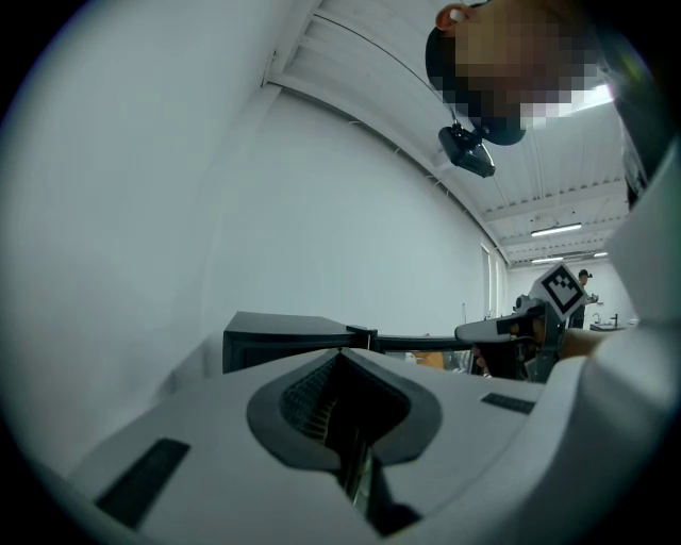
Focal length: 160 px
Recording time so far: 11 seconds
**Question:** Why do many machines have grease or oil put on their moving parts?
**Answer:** Grease or oil cuts friction between the parts, so they wear less and stay cooler.

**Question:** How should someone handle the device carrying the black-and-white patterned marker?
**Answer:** Hold it by its body and avoid covering, bending or scratching the marker so that cameras can still read it.

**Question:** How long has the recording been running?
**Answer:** The recording has been running for 11 seconds.

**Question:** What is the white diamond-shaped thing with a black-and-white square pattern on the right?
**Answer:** It is a printed visual marker, the kind a camera can use for tracking.

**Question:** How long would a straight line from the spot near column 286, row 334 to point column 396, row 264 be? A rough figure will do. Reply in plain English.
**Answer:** Point column 396, row 264 lies at a distance from the spot near column 286, row 334 of about 103cm.

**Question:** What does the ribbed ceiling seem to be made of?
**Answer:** It seems to be made of white-painted corrugated metal sheets.

